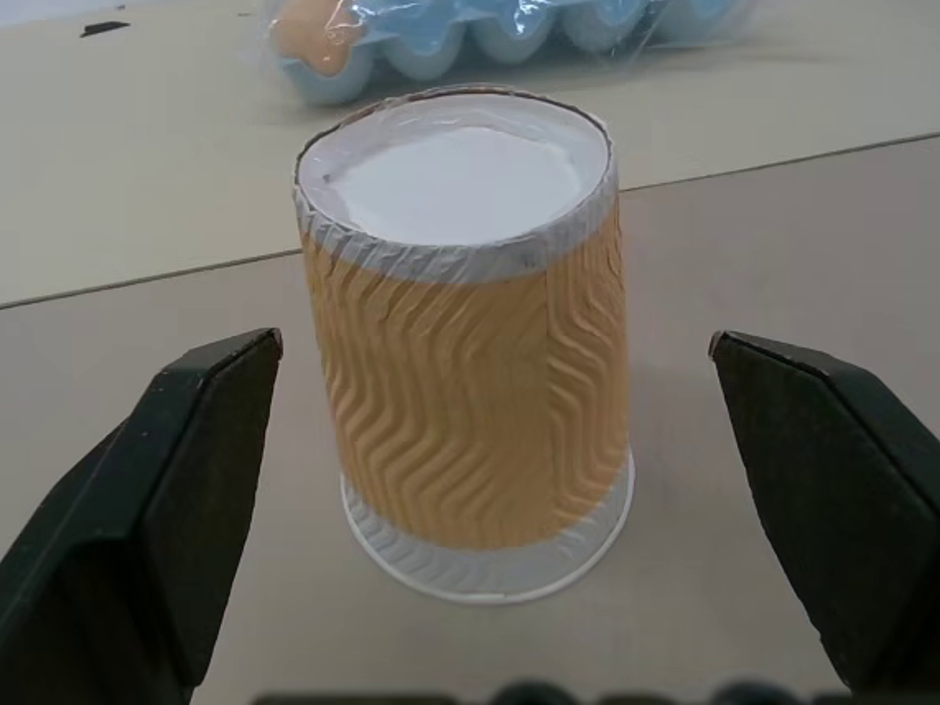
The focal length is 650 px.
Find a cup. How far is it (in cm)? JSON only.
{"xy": [465, 394], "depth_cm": 10.7}
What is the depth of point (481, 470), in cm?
11.6
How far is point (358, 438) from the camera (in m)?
0.12
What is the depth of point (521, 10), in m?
0.32
